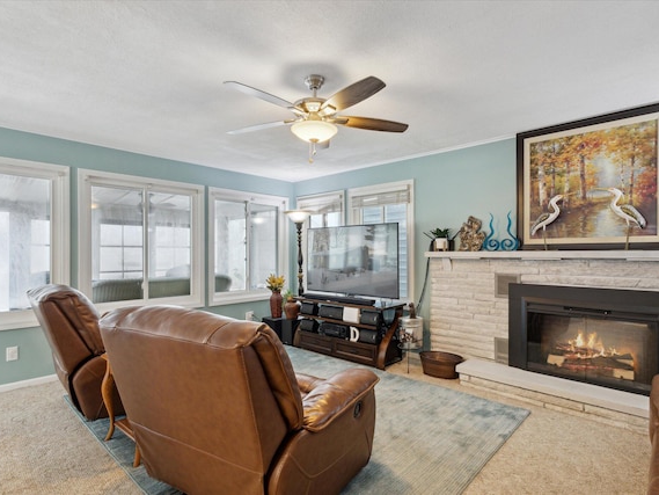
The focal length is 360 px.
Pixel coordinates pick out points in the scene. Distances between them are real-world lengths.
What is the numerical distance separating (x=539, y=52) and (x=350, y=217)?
3.20 meters

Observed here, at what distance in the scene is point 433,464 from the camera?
2.14 meters

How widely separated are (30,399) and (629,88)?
17.5 ft

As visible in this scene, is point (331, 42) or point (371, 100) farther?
point (371, 100)

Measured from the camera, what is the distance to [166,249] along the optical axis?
4568mm

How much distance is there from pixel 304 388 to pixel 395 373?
1.99m

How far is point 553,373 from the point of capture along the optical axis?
3.18 meters

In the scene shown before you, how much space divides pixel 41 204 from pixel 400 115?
3605mm

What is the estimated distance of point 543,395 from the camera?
2.92 m

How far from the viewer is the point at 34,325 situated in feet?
11.8

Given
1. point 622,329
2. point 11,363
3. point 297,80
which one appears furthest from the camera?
point 11,363

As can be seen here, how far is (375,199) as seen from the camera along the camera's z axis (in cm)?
480

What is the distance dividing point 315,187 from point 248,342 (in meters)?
4.59

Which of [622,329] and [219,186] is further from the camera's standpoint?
[219,186]

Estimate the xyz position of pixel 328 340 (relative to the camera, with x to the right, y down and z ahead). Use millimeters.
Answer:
(-10, 1119, 4399)

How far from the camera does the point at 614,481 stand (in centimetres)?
195

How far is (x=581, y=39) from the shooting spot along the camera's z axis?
1.98 meters

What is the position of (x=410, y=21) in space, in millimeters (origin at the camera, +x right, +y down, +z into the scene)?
(413, -1145, 1840)

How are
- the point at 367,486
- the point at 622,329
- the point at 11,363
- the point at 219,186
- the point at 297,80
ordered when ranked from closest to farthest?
the point at 367,486, the point at 297,80, the point at 622,329, the point at 11,363, the point at 219,186

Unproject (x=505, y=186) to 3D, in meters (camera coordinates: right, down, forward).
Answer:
(1.79, -0.62, 3.67)

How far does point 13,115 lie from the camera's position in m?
3.15

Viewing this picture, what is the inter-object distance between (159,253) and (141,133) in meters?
1.51

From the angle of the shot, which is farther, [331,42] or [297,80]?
[297,80]
